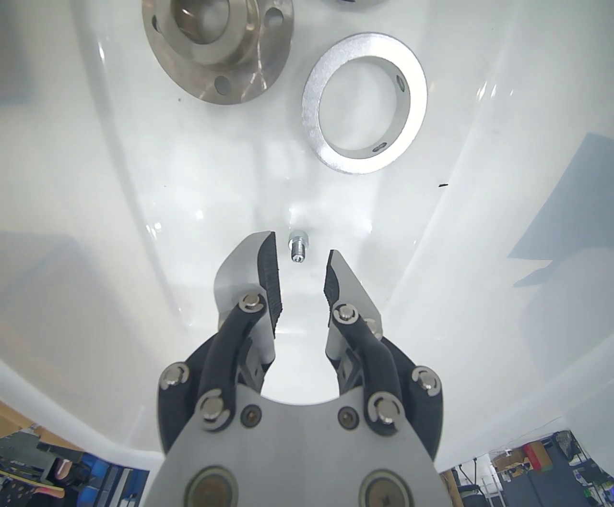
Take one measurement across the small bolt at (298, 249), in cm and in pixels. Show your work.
True span ~ 2.0 cm
Edge pixels: (298, 230), (298, 262)
Apparent span = 262 - 230 = 32 px
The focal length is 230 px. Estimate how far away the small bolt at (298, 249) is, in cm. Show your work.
Depth = focal length * true span / apparent span = 230 * 2.0 / 32 = 14.4 cm
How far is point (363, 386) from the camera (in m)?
0.07
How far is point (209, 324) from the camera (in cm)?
20.2
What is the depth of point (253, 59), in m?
0.08
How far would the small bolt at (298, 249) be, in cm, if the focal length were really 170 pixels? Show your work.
Depth = focal length * true span / apparent span = 170 * 2.0 / 32 = 10.6 cm
